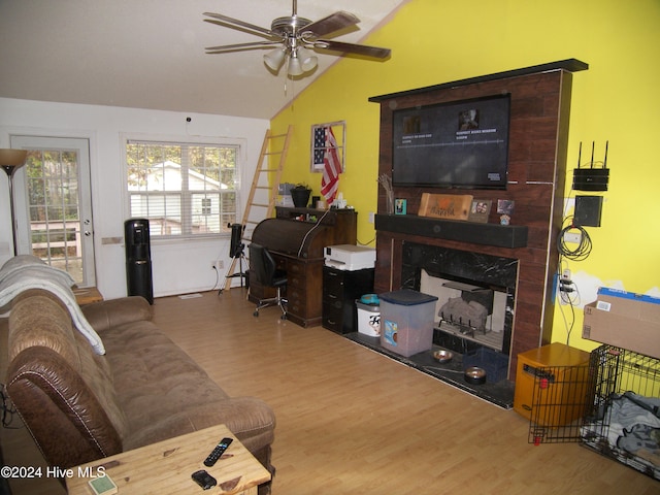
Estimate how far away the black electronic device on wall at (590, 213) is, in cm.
307.8
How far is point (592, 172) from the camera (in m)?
3.066
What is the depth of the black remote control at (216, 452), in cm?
159.9
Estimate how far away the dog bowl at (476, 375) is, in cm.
348.8
